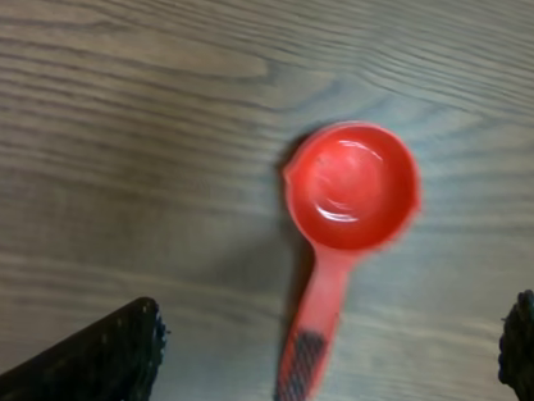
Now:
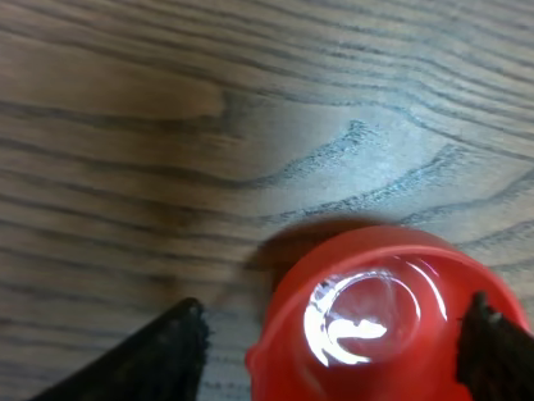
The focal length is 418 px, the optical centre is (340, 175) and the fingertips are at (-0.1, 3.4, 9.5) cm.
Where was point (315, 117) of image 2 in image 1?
[315, 77]
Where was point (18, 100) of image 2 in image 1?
[169, 66]
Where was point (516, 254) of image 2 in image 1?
[425, 153]
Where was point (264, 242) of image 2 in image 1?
[289, 141]
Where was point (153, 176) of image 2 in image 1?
[233, 105]
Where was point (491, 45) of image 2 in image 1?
[408, 41]
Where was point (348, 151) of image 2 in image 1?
[333, 96]
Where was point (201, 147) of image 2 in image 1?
[257, 91]
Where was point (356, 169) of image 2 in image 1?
[337, 105]
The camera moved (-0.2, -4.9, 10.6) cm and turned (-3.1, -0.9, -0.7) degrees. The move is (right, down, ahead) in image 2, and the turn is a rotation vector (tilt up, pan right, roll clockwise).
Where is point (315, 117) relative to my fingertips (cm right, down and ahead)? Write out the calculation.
Match in image 1: (315, 77)
Lens distortion: small
Corrected for the turn = (315, 77) rotated by (3.1, 0.9, 0.7) degrees = (323, 53)
Disparity in y = 53 - 117 = -64 px
Pixels from centre = 53 - 175 = -122 px
Depth = (focal length × move down - pixels from centre × move ahead) / disparity = (418 × (-4.9) - (-122) × 10.6) / (-64) = (-2048.2 - (-1293.2)) / (-64) = -755 / (-64) = 11.8 cm
Right of the camera = (x - centre x) × depth / focal length = (315 - 340) × 11.8 / 418 = -0.7 cm
Down from the camera = (y - centre y) × depth / focal length = (117 - 175) × 11.8 / 418 = -1.6 cm
From the fingertips = (right, down, depth) - fingertips = (-0.7, -1.6, 11.8) - (-0.1, 3.4, 9.5) = (-0.6, -5.0, 2.3) cm
If I closed now, would that point be between the fingertips? no
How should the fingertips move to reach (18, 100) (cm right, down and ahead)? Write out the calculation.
Match in image 1: (169, 66)
Lens distortion: small
Corrected for the turn = (169, 66) rotated by (3.1, 0.9, 0.7) degrees = (175, 40)
Disparity in x = 175 - 18 = 157 px
Pixels from centre = 175 - 340 = -165 px
Depth = (focal length × move right - pixels from centre × move ahead) / disparity = (418 × (-0.2) - (-165) × 10.6) / 157 = (-83.6 - (-1749)) / 157 = 1665.4 / 157 = 10.6 cm
Right of the camera = (x - centre x) × depth / focal length = (18 - 340) × 10.6 / 418 = -8.2 cm
Down from the camera = (y - centre y) × depth / focal length = (100 - 175) × 10.6 / 418 = -1.9 cm
From the fingertips = (right, down, depth) - fingertips = (-8.2, -1.9, 10.6) - (-0.1, 3.4, 9.5) = (-8.1, -5.3, 1.1) cm
If I closed now, would that point be between the fingertips? no
